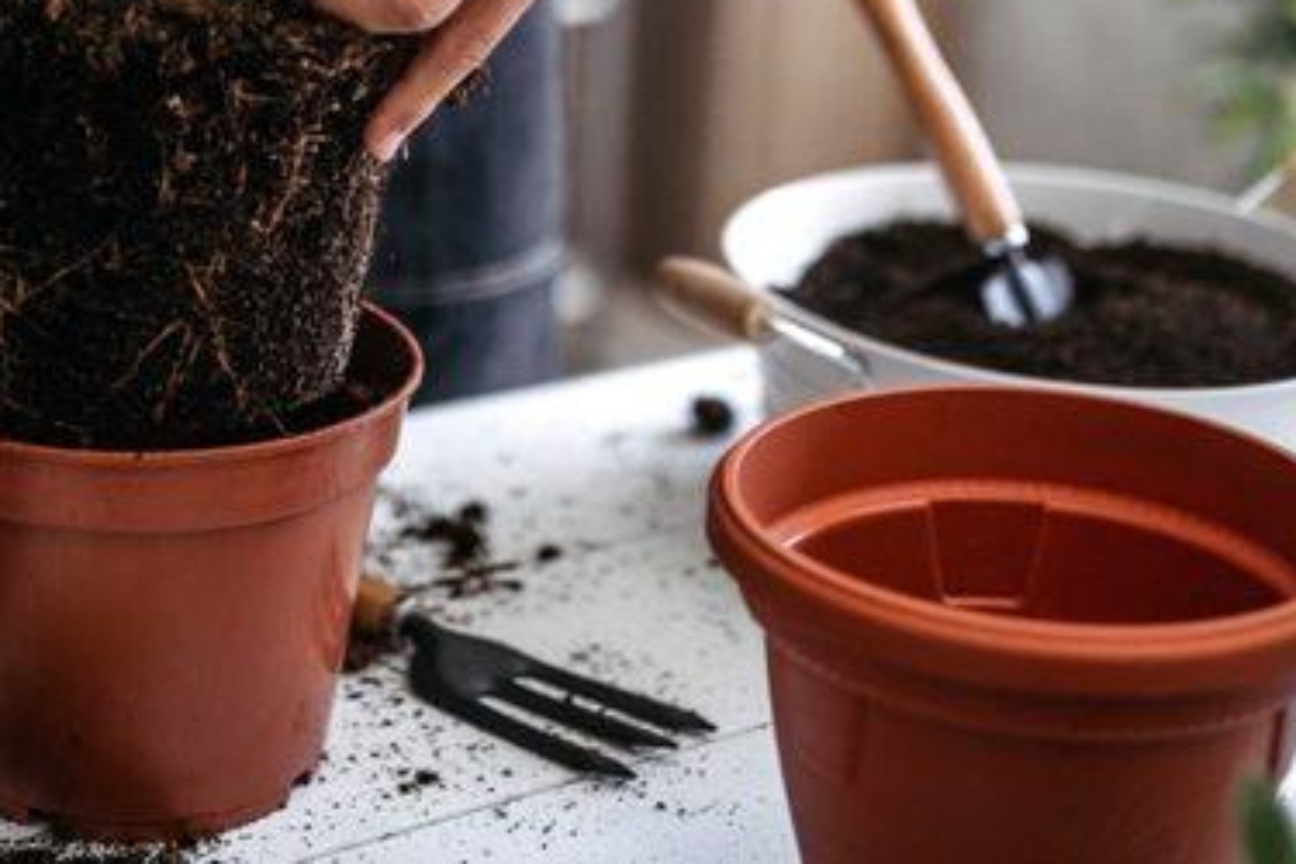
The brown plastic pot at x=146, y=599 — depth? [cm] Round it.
Close to 104 cm.
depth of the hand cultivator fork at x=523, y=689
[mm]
1139 mm or so.
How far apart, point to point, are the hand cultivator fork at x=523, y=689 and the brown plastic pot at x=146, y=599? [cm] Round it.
I get 16 cm.
